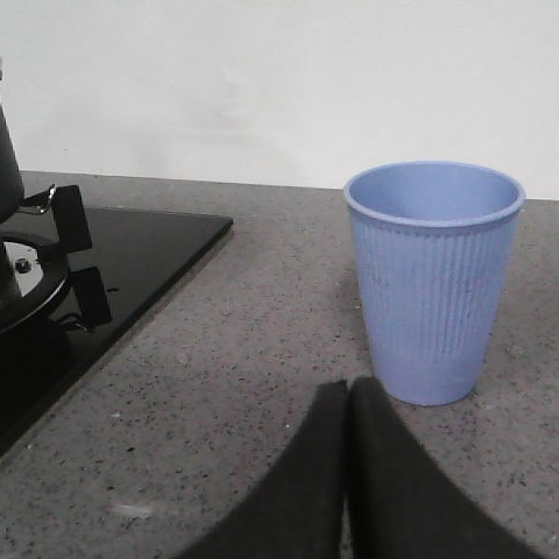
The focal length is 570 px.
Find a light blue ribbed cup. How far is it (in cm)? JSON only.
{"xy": [424, 334], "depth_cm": 26.1}
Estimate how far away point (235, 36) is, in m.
0.519
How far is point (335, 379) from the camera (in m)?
0.310
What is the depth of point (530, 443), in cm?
26.6
